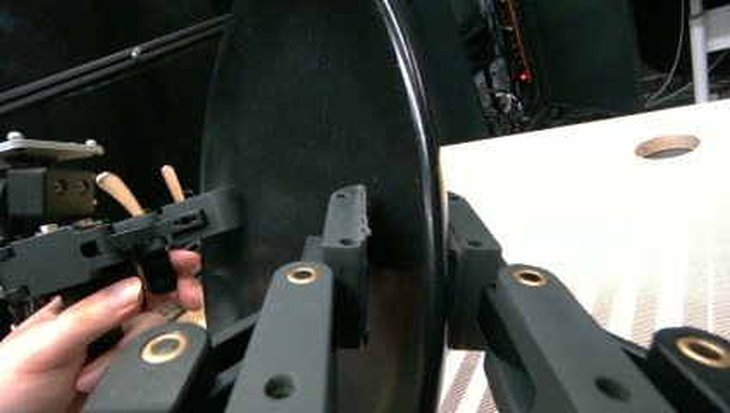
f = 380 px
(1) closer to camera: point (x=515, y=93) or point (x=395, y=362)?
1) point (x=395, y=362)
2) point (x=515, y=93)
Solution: 1) point (x=395, y=362)
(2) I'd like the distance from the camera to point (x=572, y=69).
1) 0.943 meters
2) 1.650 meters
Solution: 2) 1.650 meters
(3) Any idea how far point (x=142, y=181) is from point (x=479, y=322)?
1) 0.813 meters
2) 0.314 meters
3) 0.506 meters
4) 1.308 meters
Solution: 4) 1.308 meters
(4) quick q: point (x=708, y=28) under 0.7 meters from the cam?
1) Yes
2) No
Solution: 2) No
